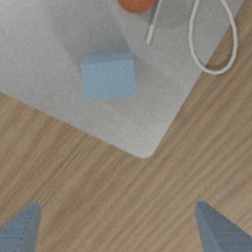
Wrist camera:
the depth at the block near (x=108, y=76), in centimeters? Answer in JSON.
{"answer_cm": 36.8}
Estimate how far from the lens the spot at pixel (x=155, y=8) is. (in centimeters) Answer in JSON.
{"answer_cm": 39.5}
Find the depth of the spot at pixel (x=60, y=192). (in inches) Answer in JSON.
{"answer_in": 18.6}
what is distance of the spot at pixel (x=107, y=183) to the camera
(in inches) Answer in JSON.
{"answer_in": 18.5}
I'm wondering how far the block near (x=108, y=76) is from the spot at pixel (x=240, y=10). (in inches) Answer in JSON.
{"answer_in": 6.4}
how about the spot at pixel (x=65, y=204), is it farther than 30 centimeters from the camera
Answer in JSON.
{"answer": true}
